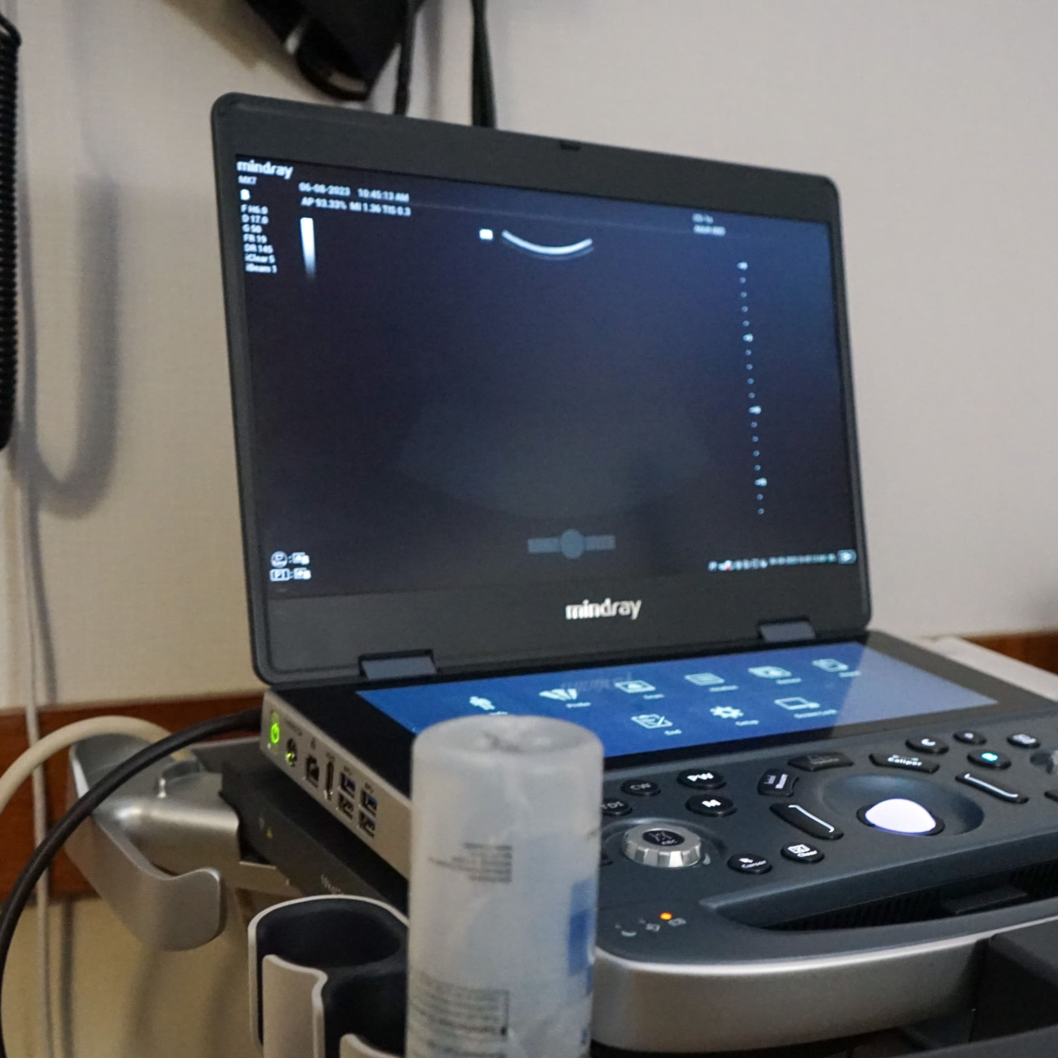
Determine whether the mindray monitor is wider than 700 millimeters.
Nope

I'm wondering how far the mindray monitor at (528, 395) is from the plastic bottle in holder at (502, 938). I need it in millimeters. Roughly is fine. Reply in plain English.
Measured point to point, the plastic bottle in holder at (502, 938) and the mindray monitor at (528, 395) are 461 millimeters apart.

